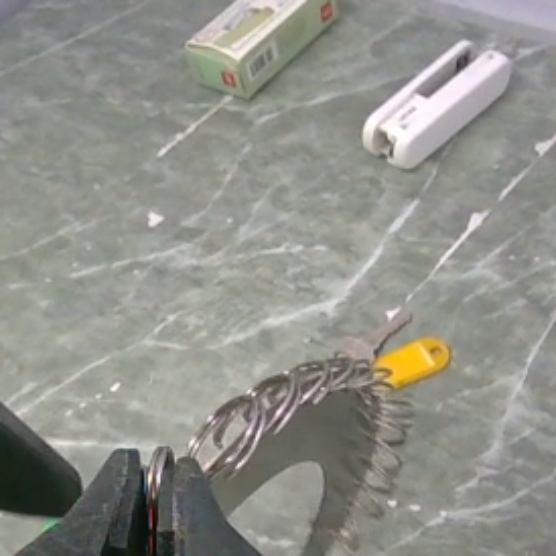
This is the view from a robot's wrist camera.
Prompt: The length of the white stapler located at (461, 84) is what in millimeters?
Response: 100 mm

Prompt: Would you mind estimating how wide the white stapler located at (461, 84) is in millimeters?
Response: 44 mm

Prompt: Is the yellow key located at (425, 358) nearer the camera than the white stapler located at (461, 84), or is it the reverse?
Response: the yellow key

